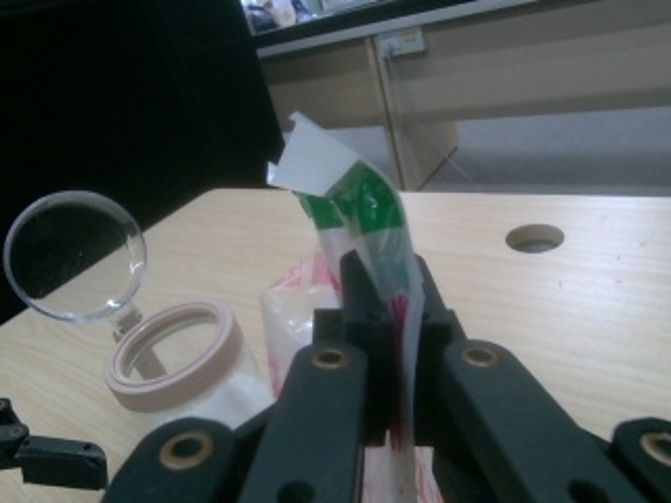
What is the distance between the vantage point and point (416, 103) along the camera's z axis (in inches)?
68.52

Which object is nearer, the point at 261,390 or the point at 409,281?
the point at 409,281

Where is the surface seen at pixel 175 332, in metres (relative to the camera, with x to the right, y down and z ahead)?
(-0.102, 0.052, 0.290)

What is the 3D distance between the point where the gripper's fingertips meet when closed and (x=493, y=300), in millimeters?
274

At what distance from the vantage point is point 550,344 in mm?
307

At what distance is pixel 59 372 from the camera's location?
0.427 m

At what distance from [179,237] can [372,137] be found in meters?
1.653

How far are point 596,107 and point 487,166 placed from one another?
1.967 feet

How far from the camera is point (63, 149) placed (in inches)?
37.55

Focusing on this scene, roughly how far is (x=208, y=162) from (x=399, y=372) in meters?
1.288

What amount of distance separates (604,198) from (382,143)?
167.9 centimetres

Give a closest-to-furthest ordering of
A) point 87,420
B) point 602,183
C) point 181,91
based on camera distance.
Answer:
1. point 87,420
2. point 181,91
3. point 602,183

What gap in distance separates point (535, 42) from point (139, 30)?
116.3 centimetres

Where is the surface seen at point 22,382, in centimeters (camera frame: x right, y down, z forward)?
(-29.9, 12.5, 43.0)

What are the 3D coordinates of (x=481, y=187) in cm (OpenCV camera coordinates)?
(60.1, -26.4, 187.9)

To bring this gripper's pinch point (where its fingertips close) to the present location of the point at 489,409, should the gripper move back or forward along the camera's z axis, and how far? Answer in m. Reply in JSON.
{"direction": "back", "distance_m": 0.055}

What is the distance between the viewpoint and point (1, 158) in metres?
0.859

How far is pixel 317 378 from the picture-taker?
0.214 feet

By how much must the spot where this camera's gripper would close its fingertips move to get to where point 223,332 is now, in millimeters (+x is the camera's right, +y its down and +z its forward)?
(-72, 39, 145)

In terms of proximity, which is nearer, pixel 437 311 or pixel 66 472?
pixel 437 311

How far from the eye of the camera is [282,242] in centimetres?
53.1

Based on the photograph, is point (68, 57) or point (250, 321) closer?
point (250, 321)

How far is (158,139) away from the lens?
3.758 feet

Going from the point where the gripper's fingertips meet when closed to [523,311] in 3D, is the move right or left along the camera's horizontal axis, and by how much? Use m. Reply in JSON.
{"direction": "right", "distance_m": 0.132}

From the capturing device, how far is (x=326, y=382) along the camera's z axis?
64mm

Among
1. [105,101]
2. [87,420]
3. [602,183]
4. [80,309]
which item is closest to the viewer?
[80,309]

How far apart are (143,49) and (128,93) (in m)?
0.119
